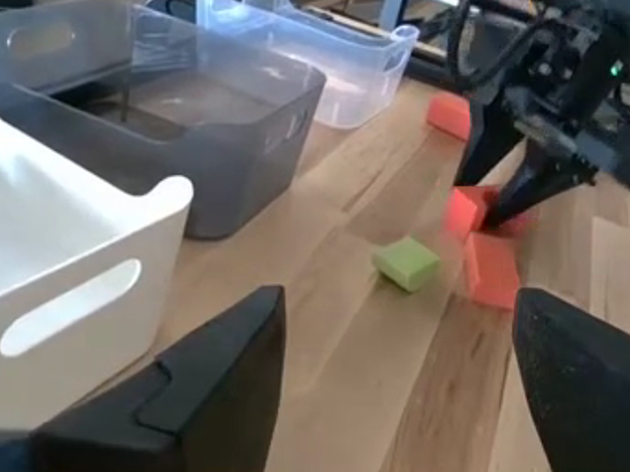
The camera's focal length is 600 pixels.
**Question:** Which way should the camera turn, right or left, for the red block at 489,257 to leave the frame before whatever is at the centre of the current view does?
**Answer:** Left.

**Question:** Should a hand pushing the red block at 489,257 toward the gripper rest on its right side, camera's view?
**Answer:** Yes.

